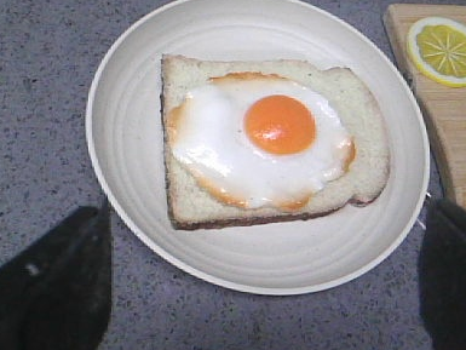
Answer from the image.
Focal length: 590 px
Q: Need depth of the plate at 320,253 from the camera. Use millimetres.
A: 323 millimetres.
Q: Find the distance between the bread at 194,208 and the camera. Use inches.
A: 12.2 inches.
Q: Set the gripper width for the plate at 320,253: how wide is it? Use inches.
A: 7.7 inches.
